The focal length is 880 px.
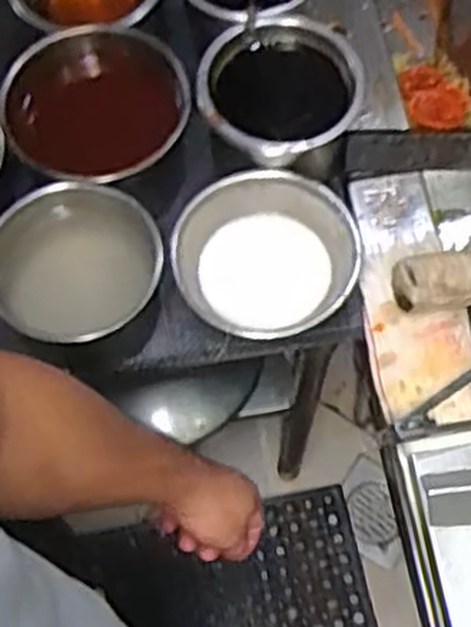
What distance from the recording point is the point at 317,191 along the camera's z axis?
0.85 m

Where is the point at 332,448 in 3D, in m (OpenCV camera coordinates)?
(0.178, 0.247, 1.584)

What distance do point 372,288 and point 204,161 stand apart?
240 millimetres

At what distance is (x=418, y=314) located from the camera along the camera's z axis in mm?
861

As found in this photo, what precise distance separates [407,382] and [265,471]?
2.466ft

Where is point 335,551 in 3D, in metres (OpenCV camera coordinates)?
(0.177, 0.421, 1.527)

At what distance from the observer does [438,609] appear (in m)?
0.77

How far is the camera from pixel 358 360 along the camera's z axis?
1595mm

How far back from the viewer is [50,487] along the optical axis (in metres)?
0.52

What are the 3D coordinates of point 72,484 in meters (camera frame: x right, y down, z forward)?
(-0.100, 0.106, 0.540)

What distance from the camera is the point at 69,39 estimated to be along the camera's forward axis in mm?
892

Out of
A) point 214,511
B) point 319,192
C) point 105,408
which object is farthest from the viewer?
point 319,192

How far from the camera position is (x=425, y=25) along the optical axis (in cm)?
108.2

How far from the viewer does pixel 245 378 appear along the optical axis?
3.923 ft

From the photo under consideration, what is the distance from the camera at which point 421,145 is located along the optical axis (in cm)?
93.4

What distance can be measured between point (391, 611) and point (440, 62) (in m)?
0.92

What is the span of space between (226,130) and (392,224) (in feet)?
0.68

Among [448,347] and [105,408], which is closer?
[105,408]

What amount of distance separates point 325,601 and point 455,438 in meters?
0.79

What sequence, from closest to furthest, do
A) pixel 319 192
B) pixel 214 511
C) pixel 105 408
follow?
pixel 105 408 → pixel 214 511 → pixel 319 192

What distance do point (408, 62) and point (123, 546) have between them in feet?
3.06
